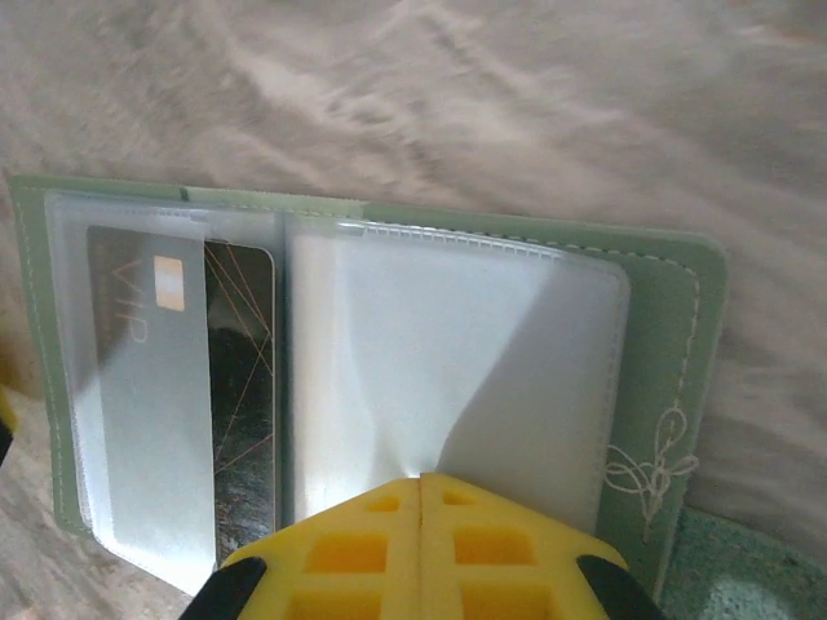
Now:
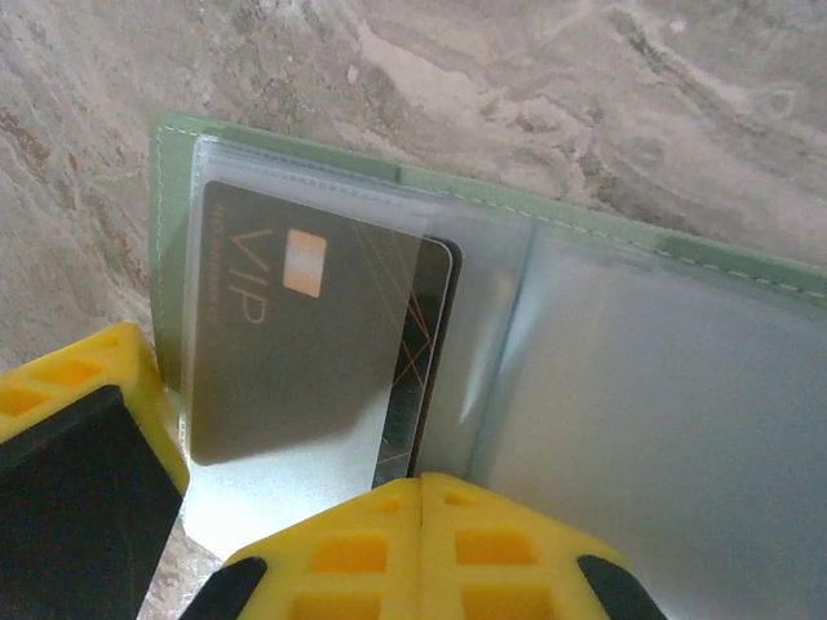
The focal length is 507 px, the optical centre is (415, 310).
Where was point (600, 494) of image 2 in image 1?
[450, 453]
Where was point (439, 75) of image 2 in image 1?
[294, 78]
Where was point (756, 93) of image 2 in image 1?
[539, 78]
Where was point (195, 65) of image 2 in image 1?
[101, 80]
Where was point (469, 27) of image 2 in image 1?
[314, 34]
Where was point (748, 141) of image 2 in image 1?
[537, 121]
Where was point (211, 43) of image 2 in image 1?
[112, 60]
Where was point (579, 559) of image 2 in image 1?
on the gripper
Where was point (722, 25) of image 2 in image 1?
[507, 21]
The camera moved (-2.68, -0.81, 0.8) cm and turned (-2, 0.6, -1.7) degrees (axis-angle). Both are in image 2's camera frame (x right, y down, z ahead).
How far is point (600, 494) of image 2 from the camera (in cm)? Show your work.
Same point in image 1: (450, 453)
Lens distortion: small
With the camera's turn undone = (450, 453) rotated by (2, -0.6, 1.7) degrees = (440, 435)
Disparity in x = 440 - 600 = -160 px
Pixels from centre = 440 - 415 = 25 px
Depth = (focal length * move right - pixels from centre * move ahead) / disparity = (507 * (-2.68) - 25 * 0.8) / (-160) = (-1358.76 - 20) / (-160) = -1378.76 / (-160) = 8.6 cm
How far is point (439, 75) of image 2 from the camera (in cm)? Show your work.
Same point in image 1: (294, 78)
Lens distortion: small
With the camera's turn undone = (294, 78) rotated by (2, -0.6, 1.7) degrees = (294, 52)
Disparity in x = 294 - 439 = -145 px
Pixels from centre = 294 - 415 = -121 px
Depth = (focal length * move right - pixels from centre * move ahead) / disparity = (507 * (-2.68) - (-121) * 0.8) / (-145) = (-1358.76 - (-96.8)) / (-145) = -1261.96 / (-145) = 8.7 cm
